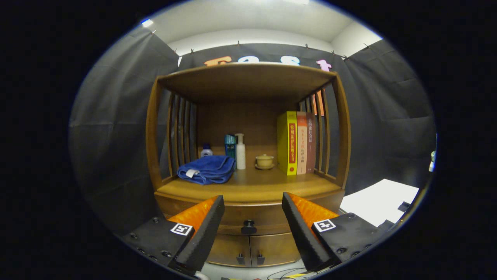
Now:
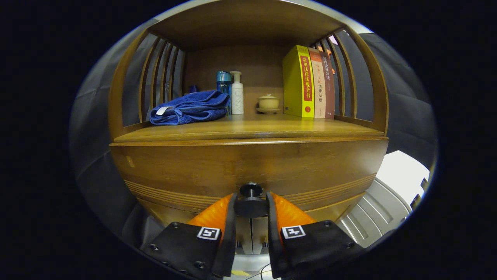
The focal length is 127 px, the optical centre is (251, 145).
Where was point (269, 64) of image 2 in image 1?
[266, 125]
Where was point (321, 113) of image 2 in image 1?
[302, 170]
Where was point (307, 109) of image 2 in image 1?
[291, 169]
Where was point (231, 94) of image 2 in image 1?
[236, 155]
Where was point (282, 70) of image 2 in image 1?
[276, 129]
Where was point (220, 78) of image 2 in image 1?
[227, 141]
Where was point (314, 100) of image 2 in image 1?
[297, 161]
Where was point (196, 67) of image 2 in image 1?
[207, 124]
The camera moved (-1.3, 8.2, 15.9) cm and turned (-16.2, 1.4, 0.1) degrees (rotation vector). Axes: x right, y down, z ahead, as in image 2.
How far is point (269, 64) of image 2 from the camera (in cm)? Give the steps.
Same point in image 1: (266, 125)
Lens distortion: too large to triangulate
Estimated depth: about 40.3 cm
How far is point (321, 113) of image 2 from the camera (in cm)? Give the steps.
Same point in image 1: (302, 170)
Lens distortion: too large to triangulate
Estimated depth: about 31.2 cm
